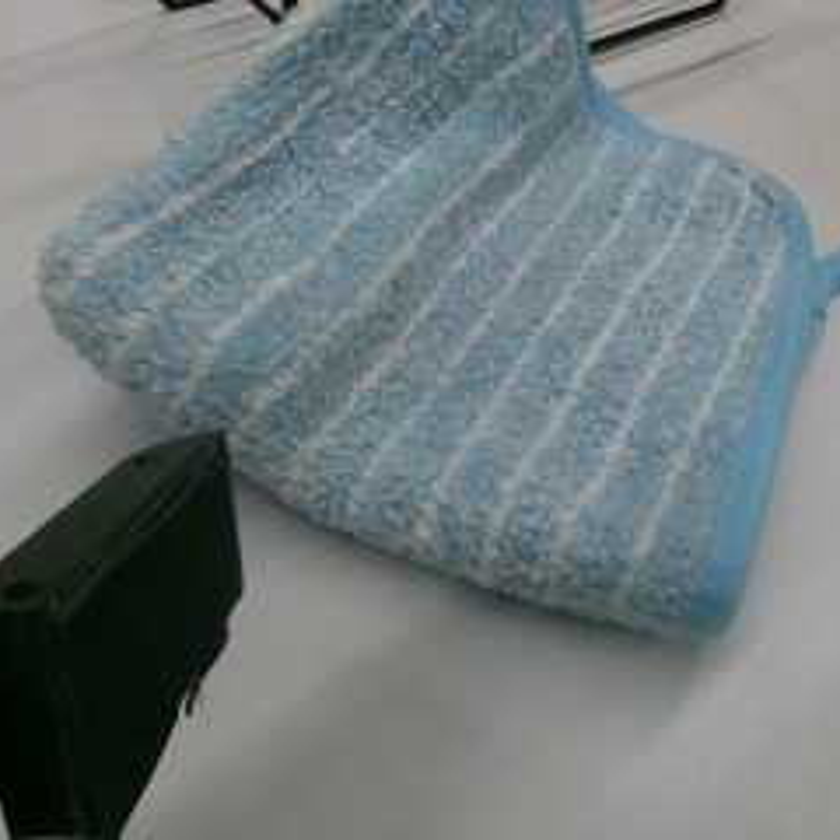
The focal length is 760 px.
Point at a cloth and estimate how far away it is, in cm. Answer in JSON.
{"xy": [474, 330], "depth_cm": 17.2}
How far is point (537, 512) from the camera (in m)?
0.14
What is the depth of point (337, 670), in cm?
14.3
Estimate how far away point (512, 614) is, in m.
0.15
